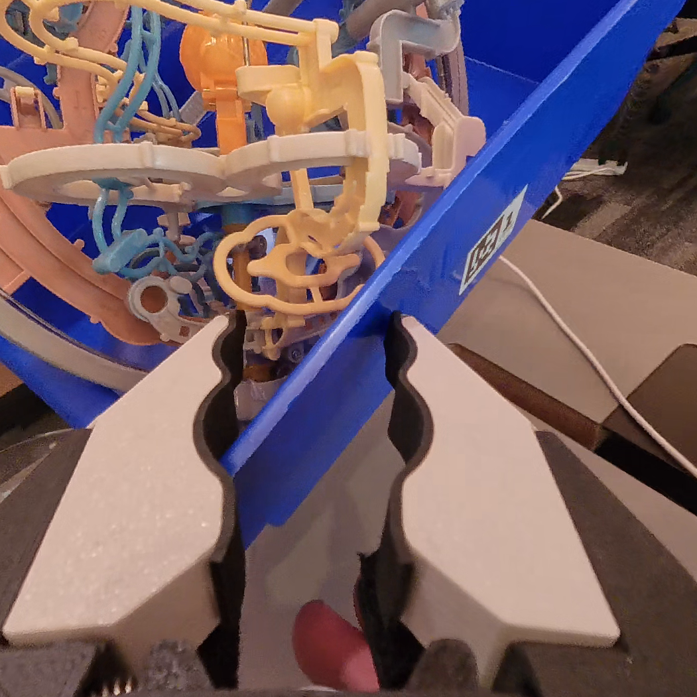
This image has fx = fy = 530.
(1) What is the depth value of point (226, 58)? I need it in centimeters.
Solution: 14.3
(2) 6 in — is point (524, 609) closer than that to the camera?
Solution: Yes
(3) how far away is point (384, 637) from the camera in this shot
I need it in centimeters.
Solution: 24.9
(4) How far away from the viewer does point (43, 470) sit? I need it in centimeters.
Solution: 7.9
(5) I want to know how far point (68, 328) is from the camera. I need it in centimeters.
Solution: 22.8
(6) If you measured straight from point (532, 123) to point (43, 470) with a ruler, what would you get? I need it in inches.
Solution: 5.8
